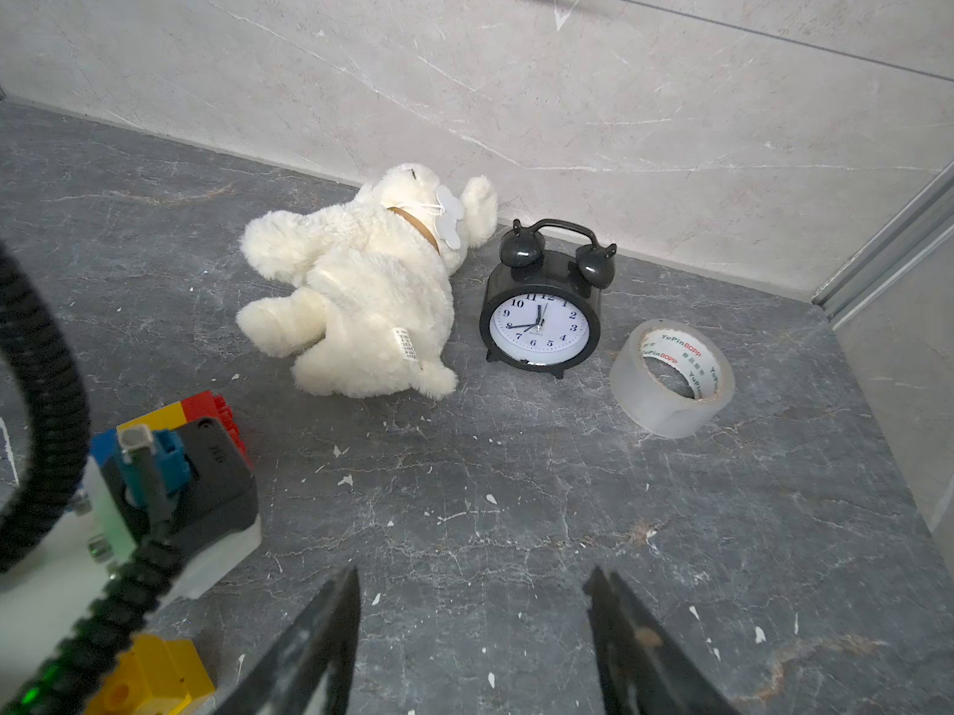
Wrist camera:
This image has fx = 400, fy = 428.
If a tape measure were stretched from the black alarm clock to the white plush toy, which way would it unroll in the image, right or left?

Left

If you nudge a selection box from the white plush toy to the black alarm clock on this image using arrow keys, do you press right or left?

Right

